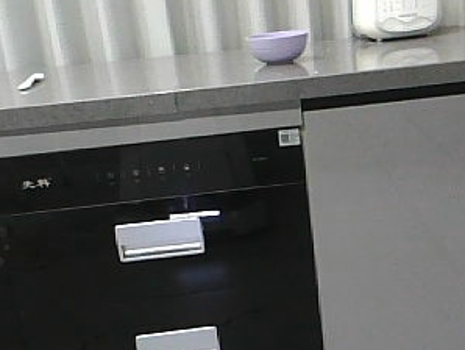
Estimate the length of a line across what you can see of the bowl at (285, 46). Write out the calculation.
Physical size ≈ 11.3 cm
Edges: (251, 50), (305, 44)
Size in the image = √((305 − 251)² + (50 − 44)²) = 54 px
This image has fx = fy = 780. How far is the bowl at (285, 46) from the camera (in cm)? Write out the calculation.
Distance = focal length × physical size / size in the image = 780 × 11.3 / 54 = 163.2 cm
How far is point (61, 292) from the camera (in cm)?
153.6
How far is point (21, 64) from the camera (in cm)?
200.6
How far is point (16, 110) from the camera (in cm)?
139.3
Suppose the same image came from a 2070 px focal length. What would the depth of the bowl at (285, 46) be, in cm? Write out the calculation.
Distance = focal length × physical size / size in the image = 2070 × 11.3 / 54 = 433.2 cm
